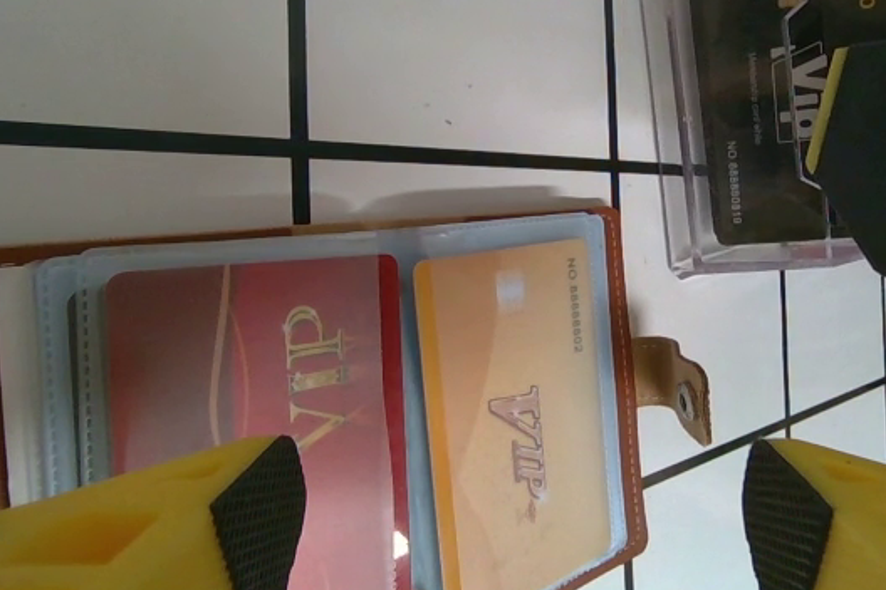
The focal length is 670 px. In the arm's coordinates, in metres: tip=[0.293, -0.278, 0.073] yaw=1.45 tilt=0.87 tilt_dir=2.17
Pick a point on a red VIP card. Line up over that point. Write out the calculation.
Red VIP card: at (224, 352)
Where the gripper would land: (350, 411)
Error right in the image: about -0.025 m
Error up in the image: about 0.013 m
Image right, in the arm's axes = (cos(yaw), sin(yaw)) = (cos(1.45), sin(1.45)) = (0.121, 0.993)
Image up, in the arm's axes = (-sin(yaw), cos(yaw)) = (-0.993, 0.121)
Move = error right * image right + error up * image up = -0.025 * (0.121, 0.993) + 0.013 * (-0.993, 0.121) = (-0.016, -0.023) m
New position = tip + move = (0.293, -0.278) + (-0.016, -0.023) = (0.277, -0.301) m
Length of the move = sqrt((-0.016)^2 + (-0.023)^2) = 0.028 m
Already lined up (within 0.02 m)? 0.028 >= 0.02, so no
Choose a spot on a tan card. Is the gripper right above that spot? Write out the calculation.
Tan card: at (507, 327)
Where the gripper would land: (350, 411)
Error right in the image: about 0.040 m
Error up in the image: about 0.014 m
Image right, in the arm's axes = (cos(yaw), sin(yaw)) = (cos(1.45), sin(1.45)) = (0.121, 0.993)
Image up, in the arm's axes = (-sin(yaw), cos(yaw)) = (-0.993, 0.121)
Move = error right * image right + error up * image up = 0.040 * (0.121, 0.993) + 0.014 * (-0.993, 0.121) = (-0.009, 0.041) m
New position = tip + move = (0.293, -0.278) + (-0.009, 0.041) = (0.284, -0.237) m
Length of the move = sqrt((-0.009)^2 + 0.041^2) = 0.042 m
Lined up (within 0.02 m)? 0.042 >= 0.02, so no
